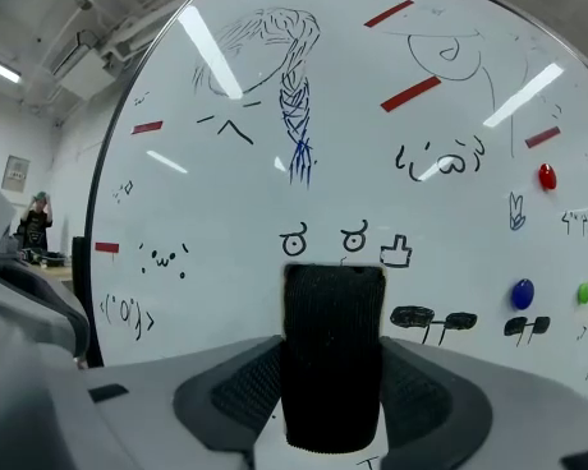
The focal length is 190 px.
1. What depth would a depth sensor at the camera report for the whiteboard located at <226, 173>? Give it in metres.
Approx. 0.168 m
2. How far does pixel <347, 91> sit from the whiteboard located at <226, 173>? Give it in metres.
Approx. 0.132 m
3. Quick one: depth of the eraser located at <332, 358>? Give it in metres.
Approx. 0.077 m
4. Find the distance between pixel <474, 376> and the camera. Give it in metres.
Approx. 0.033 m
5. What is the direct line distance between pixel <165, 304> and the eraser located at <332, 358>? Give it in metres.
Approx. 0.176 m
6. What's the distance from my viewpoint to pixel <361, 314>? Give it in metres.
Approx. 0.077 m
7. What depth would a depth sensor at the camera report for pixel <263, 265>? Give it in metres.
Approx. 0.154 m
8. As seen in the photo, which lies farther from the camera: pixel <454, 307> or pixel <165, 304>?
Pixel <165, 304>
